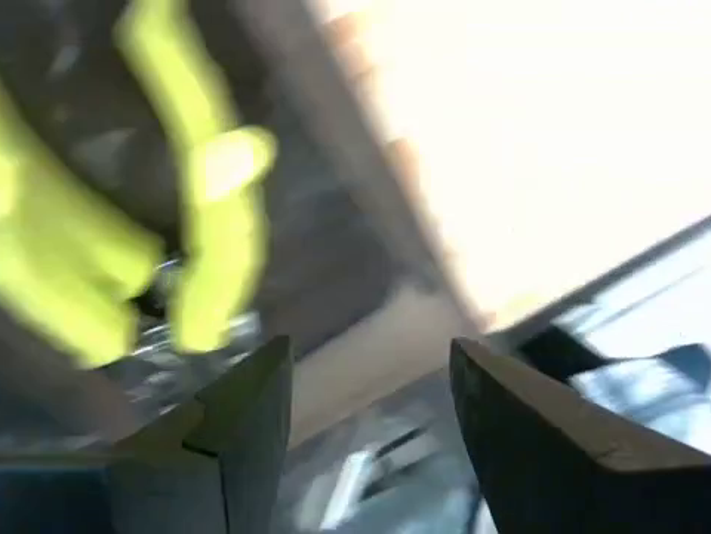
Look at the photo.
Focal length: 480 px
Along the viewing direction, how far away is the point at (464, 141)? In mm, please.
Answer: 184 millimetres or so.
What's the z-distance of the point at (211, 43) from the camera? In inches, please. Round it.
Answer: I'd say 5 inches.
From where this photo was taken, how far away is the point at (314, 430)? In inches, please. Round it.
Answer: Estimated at 10 inches.
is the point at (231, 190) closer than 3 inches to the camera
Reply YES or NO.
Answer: NO.
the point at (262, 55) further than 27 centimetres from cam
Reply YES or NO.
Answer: NO.
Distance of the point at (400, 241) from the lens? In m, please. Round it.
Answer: It's about 0.20 metres away.
